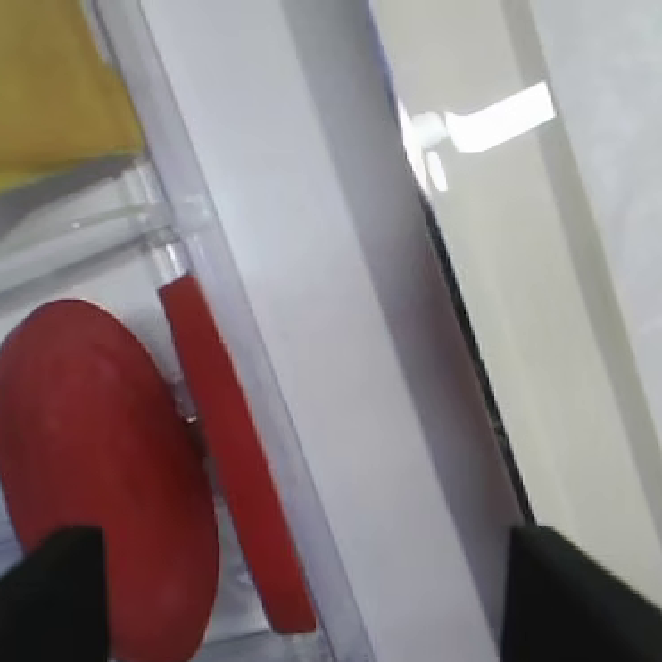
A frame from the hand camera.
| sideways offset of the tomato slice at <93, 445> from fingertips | left: 44 mm |
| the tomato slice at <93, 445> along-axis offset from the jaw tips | 61 mm |
